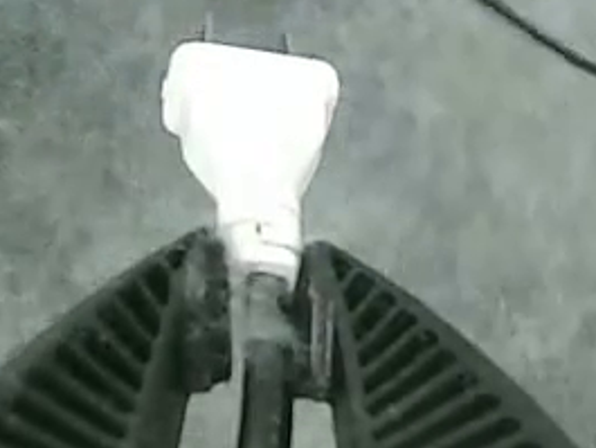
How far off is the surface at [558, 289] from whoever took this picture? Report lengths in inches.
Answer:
12.2
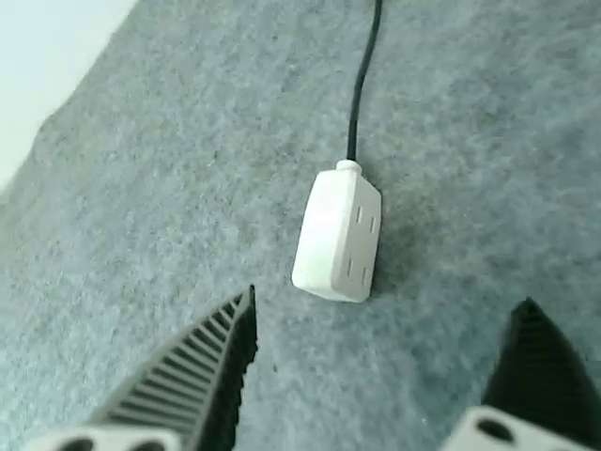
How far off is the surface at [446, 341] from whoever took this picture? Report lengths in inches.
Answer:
5.9
